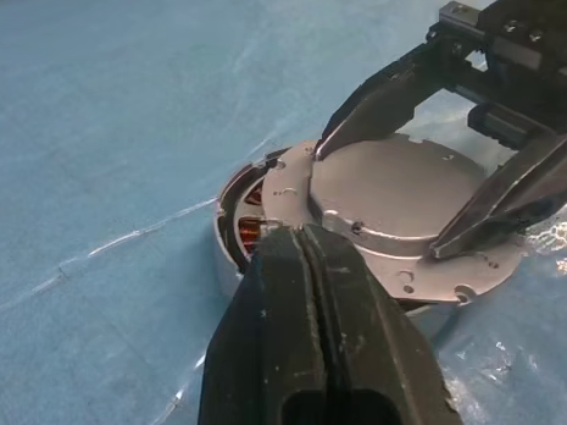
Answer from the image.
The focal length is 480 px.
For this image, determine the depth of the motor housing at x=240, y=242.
~17.2 cm

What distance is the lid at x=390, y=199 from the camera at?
~16.4 cm

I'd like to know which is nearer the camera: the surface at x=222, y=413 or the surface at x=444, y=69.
The surface at x=222, y=413

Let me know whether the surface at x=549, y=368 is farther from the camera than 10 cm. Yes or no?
Yes

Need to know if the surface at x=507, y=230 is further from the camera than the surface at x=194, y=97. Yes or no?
No

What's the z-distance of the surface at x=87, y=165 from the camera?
~21.5 cm

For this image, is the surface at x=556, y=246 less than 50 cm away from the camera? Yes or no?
Yes

